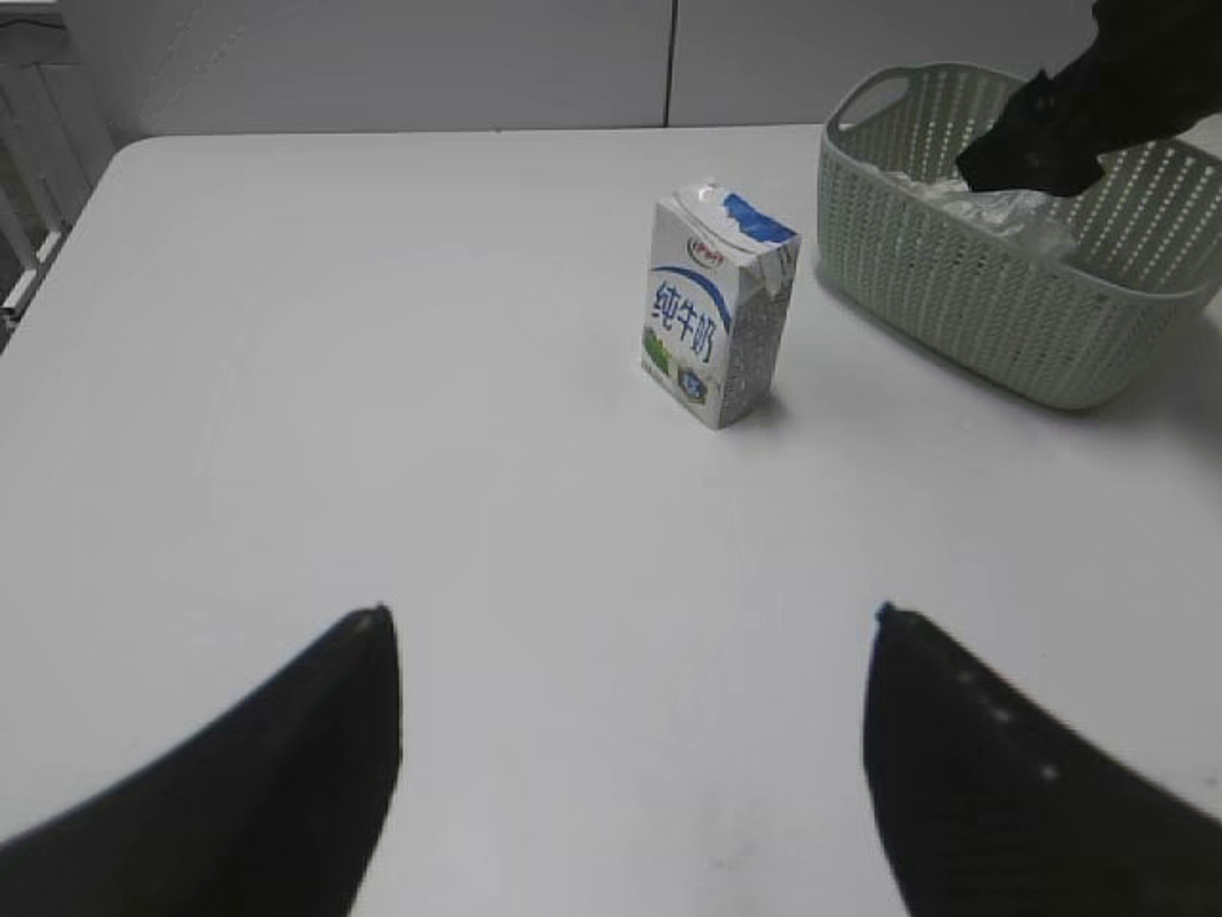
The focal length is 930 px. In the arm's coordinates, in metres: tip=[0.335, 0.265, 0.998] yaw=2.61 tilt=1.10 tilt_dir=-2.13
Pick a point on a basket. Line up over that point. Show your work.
Basket: at (1062, 333)
Where the gripper would land: below the picture
Gap right in the picture: about 0.224 m
Gap up in the picture: about 0.290 m
Picture right, in the arm's axes = (cos(yaw), sin(yaw)) = (cos(2.61), sin(2.61)) = (-0.862, 0.507)
Picture up, in the arm's axes = (-sin(yaw), cos(yaw)) = (-0.507, -0.862)
Move = gap right * picture right + gap up * picture up = 0.224 * (-0.862, 0.507) + 0.290 * (-0.507, -0.862) = (-0.340, -0.136) m
Goal = tip + move = (0.335, 0.265) + (-0.340, -0.136) = (-0.005, 0.129) m
Distance to move = sqrt((-0.340)^2 + (-0.136)^2) = 0.366 m
Already lined up (within 0.02 m)? 0.366 >= 0.02, so no
